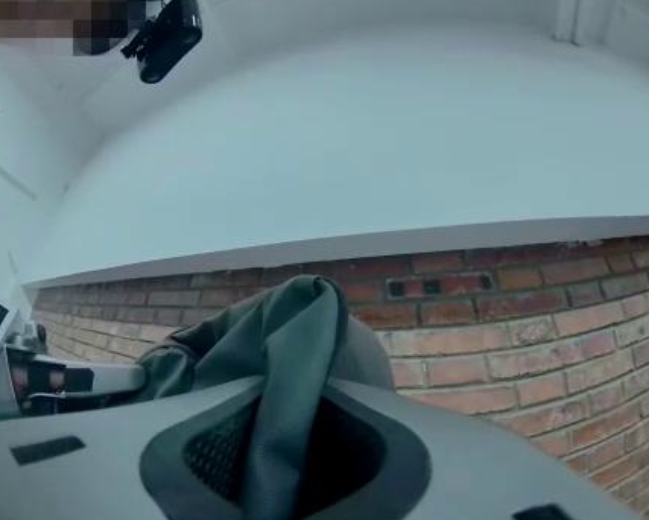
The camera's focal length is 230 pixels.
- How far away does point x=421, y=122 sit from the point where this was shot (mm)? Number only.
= 526
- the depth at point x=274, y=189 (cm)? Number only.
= 51.5
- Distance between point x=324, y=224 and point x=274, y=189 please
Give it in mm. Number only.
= 173
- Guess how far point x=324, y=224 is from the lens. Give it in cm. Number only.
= 43.1
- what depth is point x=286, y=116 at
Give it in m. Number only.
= 0.680
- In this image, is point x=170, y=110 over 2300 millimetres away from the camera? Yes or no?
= no
